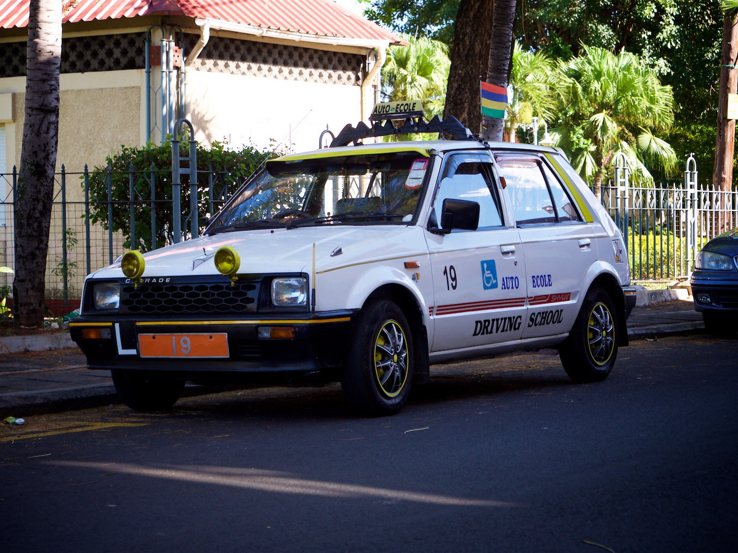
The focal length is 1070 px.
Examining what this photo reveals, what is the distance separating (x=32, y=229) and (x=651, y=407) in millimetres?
6395

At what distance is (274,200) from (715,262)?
6.07m

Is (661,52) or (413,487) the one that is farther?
(661,52)

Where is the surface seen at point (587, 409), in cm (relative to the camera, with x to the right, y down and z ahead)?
(139, 85, 686)

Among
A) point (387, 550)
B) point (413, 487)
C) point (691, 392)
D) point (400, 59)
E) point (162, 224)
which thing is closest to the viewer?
point (387, 550)

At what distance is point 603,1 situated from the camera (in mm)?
35660

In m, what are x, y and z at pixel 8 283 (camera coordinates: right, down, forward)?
(-5.41, 0.11, 15.99)

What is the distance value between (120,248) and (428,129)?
8.29m

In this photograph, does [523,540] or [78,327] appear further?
[78,327]

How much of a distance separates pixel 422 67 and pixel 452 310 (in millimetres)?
25512

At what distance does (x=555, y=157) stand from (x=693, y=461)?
3770 millimetres

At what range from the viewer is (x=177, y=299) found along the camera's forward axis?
6272 mm

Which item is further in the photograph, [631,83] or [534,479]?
[631,83]

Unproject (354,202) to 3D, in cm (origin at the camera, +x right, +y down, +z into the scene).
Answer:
(-9, -50, 716)

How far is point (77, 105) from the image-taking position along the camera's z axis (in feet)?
55.4

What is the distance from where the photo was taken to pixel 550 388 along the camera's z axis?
801cm

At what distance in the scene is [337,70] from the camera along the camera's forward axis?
61.6ft

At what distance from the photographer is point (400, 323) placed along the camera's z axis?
6.53 metres

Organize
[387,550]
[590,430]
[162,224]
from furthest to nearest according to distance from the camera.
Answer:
1. [162,224]
2. [590,430]
3. [387,550]

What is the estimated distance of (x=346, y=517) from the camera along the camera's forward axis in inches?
167

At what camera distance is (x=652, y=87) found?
31.9 meters

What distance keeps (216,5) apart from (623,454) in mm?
12904

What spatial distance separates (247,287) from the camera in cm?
612
